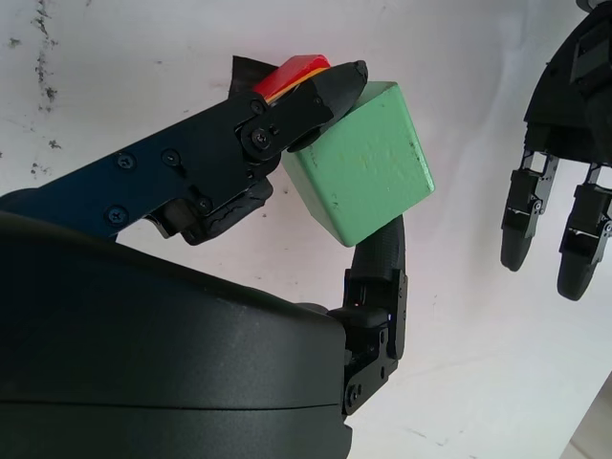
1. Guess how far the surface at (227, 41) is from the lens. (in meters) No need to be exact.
0.24 m
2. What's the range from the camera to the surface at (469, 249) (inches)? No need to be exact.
16 in
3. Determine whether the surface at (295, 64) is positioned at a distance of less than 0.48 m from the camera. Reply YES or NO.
YES
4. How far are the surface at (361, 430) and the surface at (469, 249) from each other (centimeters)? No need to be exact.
25 cm
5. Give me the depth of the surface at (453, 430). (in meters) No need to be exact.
0.53 m
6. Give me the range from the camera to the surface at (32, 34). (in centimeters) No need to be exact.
20 cm
